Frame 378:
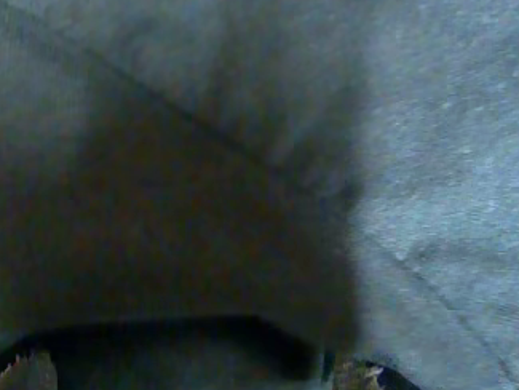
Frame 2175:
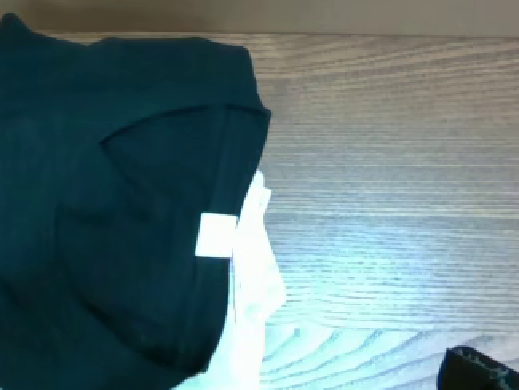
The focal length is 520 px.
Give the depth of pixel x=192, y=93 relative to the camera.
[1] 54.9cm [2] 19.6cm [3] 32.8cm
3
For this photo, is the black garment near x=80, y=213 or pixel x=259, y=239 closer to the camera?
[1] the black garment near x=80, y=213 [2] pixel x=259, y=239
1
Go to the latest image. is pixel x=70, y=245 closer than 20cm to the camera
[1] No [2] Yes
1
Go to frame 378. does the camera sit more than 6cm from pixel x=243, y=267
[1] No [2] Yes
2
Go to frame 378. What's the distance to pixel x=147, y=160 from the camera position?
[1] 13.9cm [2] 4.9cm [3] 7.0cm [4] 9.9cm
4
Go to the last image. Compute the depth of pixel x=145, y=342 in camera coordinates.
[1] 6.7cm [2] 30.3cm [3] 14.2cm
2
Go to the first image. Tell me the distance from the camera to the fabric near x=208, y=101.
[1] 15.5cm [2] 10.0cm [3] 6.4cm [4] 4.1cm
2
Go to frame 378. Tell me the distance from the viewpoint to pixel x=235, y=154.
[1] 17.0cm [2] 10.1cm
2
